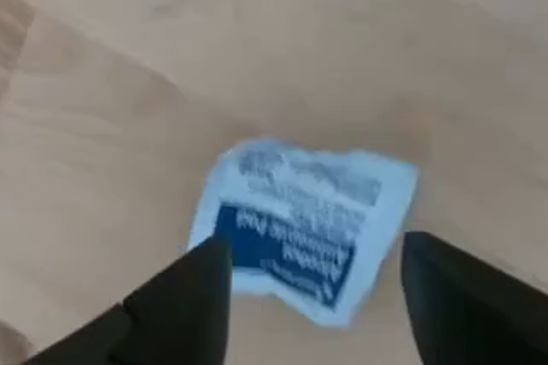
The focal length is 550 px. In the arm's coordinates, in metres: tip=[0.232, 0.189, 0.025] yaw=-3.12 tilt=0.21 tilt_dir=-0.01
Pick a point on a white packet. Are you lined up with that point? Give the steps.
White packet: pixel (296, 215)
Spot straight below the gripper: (322, 220)
Error right in the image ≈ -0.006 m
Error up in the image ≈ 0.000 m
Image right, in the arm's axes = (cos(yaw), sin(yaw)) = (cos(-3.12), sin(-3.12)) = (-1.000, -0.022)
Image up, in the arm's axes = (-sin(yaw), cos(yaw)) = (0.022, -1.000)
Move = error right × image right + error up × image up = -0.006 × (-1.000, -0.022) + 0.000 × (0.022, -1.000) = (0.006, 0.000) m
New position = tip + move = (0.232, 0.189) + (0.006, 0.000) = (0.238, 0.189) m
Length of the move = √(0.006² + 0.000²) = 0.006 m
Lined up (within 0.02 m)? 0.006 < 0.02, so yes
